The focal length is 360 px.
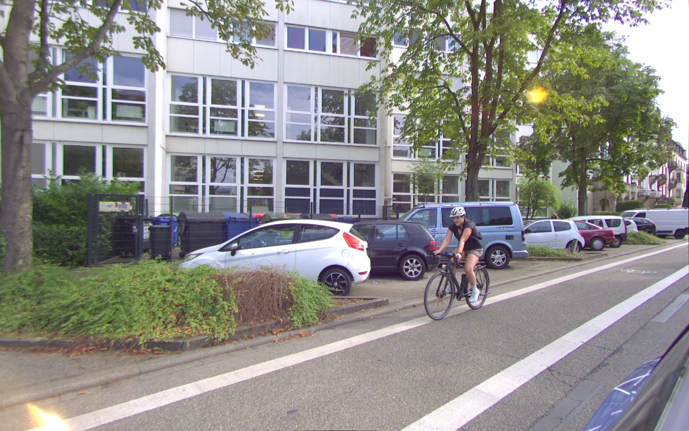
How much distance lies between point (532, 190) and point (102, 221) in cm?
2898

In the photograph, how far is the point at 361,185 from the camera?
19086 millimetres

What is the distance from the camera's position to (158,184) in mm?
15694

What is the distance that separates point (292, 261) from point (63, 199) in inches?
289

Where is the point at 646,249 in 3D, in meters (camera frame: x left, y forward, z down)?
(-14.49, 16.87, 1.75)

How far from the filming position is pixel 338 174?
72.5 ft

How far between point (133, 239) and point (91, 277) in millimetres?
5509

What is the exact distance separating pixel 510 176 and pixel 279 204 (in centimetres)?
1893

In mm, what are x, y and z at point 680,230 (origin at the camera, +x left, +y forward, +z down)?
(-25969, 27115, 1411)

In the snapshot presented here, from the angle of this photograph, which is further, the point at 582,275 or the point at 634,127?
the point at 634,127

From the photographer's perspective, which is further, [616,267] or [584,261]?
[584,261]

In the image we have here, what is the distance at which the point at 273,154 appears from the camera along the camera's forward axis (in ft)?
58.9

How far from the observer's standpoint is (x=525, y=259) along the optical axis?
12411mm

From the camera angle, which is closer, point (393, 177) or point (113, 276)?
point (113, 276)

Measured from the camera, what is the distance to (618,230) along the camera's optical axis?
1861 centimetres

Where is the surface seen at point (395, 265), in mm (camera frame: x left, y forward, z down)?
(-1374, 8718, 1269)

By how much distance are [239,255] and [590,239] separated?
663 inches

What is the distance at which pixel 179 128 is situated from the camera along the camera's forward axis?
20.0m

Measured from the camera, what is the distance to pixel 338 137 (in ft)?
62.9

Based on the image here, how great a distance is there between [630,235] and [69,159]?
2977 cm

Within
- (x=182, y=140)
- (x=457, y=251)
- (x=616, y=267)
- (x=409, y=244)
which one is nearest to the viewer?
(x=457, y=251)

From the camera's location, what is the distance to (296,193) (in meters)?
18.3

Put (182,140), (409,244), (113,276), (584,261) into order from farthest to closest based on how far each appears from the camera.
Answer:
(182,140)
(584,261)
(409,244)
(113,276)
